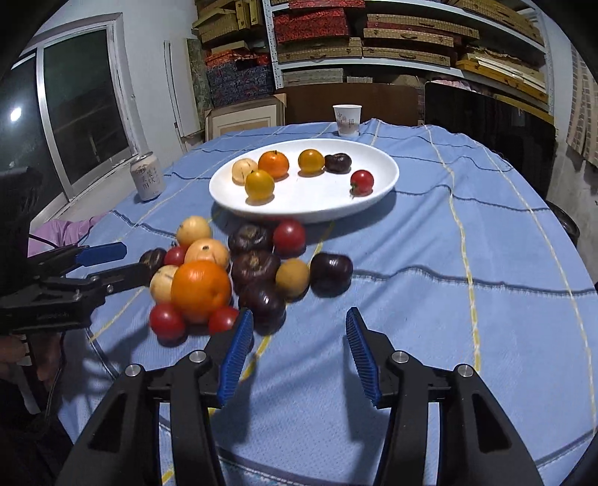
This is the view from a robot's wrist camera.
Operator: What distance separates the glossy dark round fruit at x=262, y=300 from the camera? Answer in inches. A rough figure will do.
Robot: around 6 inches
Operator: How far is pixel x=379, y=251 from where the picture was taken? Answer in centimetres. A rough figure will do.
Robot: around 20 centimetres
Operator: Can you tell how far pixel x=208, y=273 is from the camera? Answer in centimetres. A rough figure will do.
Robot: around 15 centimetres
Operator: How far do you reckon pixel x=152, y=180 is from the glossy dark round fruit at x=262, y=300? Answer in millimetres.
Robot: around 386 millimetres
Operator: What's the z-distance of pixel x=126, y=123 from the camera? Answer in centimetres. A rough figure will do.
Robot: around 97 centimetres
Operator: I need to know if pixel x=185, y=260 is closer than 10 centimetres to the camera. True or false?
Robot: false
